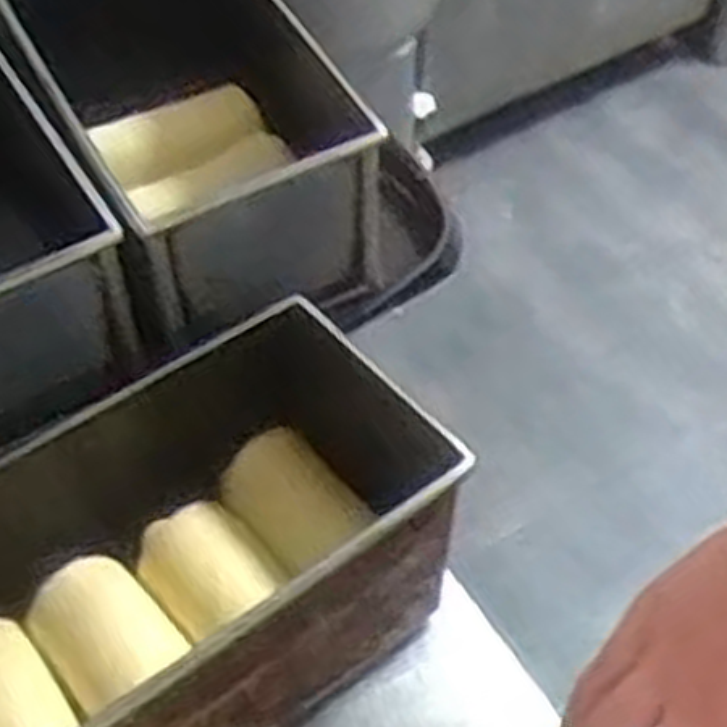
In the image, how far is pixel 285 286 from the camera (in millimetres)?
654

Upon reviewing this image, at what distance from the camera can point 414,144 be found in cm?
202.6

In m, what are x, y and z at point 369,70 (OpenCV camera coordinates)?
(0.007, -0.369, 1.592)

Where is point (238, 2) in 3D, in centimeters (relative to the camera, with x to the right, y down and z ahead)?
(-9.4, -27.2, 94.9)

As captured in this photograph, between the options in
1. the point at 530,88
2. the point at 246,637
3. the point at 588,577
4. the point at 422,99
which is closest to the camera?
the point at 246,637

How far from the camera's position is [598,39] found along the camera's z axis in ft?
7.42

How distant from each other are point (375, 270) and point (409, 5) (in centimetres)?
93.8

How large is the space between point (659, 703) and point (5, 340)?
0.33 metres

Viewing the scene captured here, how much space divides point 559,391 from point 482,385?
129 millimetres

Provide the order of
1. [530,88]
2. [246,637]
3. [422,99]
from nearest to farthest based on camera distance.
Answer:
[246,637] < [422,99] < [530,88]

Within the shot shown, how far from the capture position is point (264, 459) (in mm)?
663

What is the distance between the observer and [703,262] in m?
2.15

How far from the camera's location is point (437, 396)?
5.890 ft

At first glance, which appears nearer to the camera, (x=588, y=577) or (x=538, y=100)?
(x=588, y=577)

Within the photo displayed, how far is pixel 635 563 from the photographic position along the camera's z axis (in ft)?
5.91

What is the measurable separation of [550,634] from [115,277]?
1255 millimetres

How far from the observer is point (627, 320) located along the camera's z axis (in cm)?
202.2

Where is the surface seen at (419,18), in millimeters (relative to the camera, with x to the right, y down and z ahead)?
(71, -438, 1603)

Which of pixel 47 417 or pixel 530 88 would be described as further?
pixel 530 88

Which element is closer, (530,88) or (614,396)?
(614,396)

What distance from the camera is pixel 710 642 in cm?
54.5

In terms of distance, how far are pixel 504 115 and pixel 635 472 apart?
70.4cm

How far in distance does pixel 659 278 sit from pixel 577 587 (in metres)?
0.59
